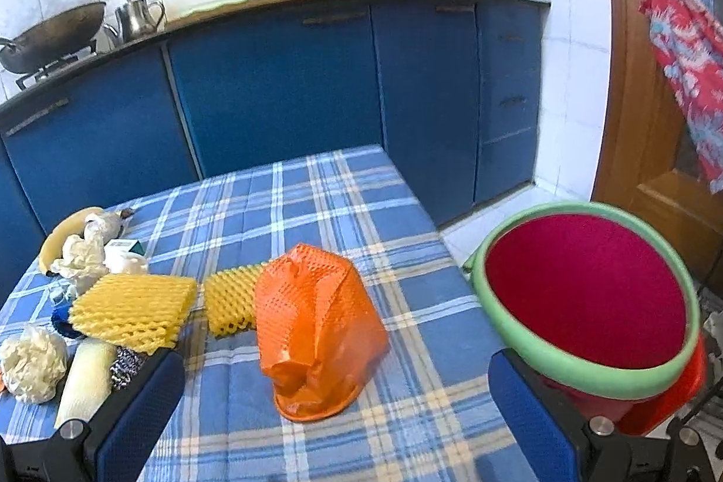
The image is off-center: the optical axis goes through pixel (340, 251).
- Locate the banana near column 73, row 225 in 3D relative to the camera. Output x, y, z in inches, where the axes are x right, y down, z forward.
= (-15.0, -1.2, 16.2)
